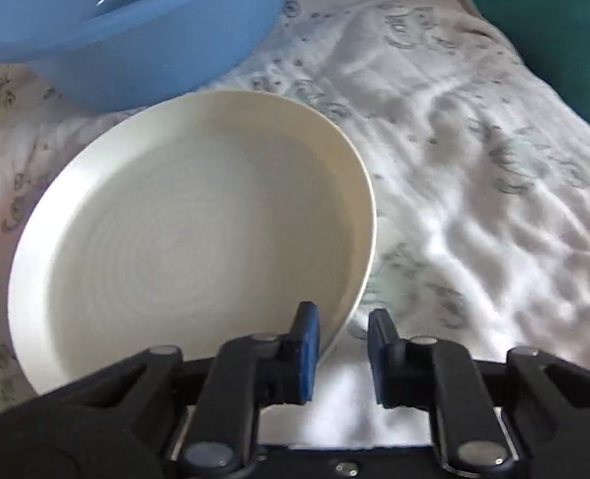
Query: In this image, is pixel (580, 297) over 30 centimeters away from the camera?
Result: no
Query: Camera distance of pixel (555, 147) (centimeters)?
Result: around 20.7 centimeters
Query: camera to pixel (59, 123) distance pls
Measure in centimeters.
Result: around 30.6 centimeters
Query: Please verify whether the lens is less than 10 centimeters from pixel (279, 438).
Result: no
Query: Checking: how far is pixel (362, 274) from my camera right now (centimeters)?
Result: around 16.1 centimeters
